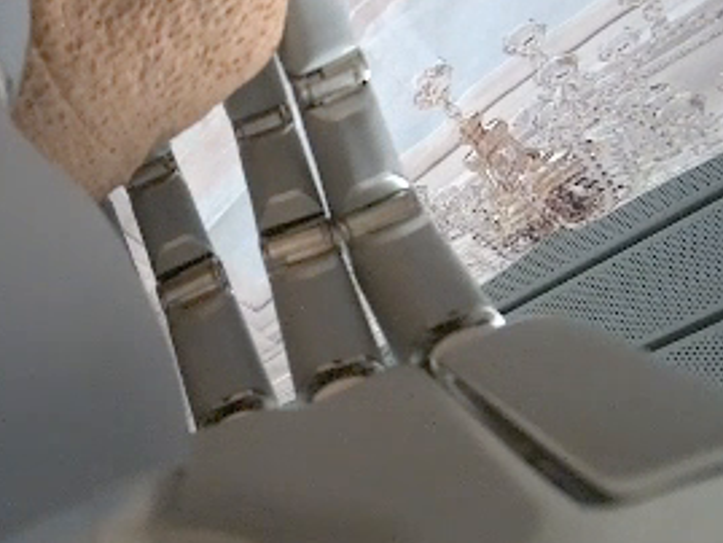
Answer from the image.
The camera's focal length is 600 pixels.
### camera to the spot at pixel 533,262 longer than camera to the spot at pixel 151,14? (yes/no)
Yes.

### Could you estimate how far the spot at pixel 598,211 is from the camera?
I'd estimate 20.8 inches.

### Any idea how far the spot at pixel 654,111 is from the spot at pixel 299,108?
It's about 15.3 inches.

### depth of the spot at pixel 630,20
The depth is 15.8 inches.

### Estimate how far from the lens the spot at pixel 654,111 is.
It's 18.2 inches away.

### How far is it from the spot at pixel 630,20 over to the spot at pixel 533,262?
Straight line: 41.2 inches.

